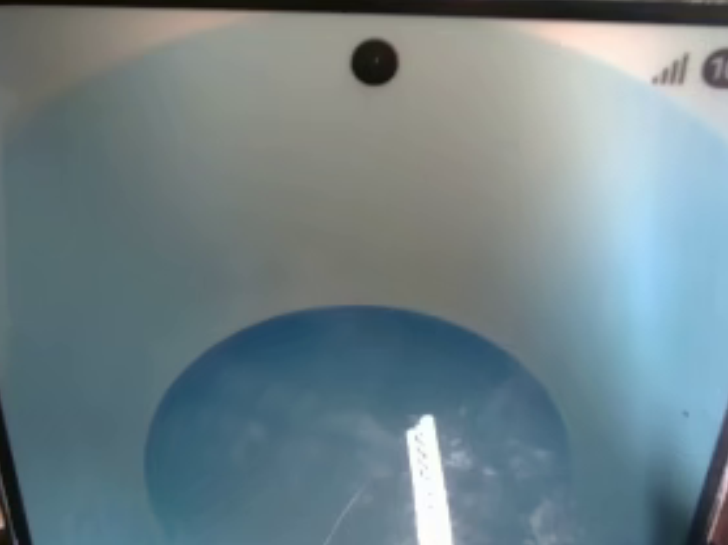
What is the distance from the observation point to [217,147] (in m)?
0.070

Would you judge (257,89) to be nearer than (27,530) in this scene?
Yes

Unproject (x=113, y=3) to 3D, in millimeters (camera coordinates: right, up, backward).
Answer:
(-19, 21, -65)

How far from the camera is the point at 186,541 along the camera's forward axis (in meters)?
0.088

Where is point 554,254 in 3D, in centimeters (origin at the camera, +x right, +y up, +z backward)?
(1.6, 0.2, -7.3)

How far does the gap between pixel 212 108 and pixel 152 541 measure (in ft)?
0.154

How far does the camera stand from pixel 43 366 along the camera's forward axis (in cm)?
7.9

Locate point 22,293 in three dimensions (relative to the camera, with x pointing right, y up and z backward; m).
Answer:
(-0.031, -0.002, -0.075)

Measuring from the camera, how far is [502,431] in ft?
0.267

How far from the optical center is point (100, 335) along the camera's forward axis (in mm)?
77

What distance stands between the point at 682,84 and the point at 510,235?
18 mm

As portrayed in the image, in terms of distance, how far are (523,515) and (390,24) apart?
0.051 meters

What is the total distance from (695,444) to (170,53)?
0.059 meters

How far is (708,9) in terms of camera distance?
64 millimetres

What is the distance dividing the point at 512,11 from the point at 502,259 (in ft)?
0.068

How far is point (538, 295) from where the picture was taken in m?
0.074

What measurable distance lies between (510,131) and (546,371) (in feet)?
0.076

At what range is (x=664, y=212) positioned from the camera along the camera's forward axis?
0.230ft

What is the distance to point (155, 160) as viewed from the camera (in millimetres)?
70
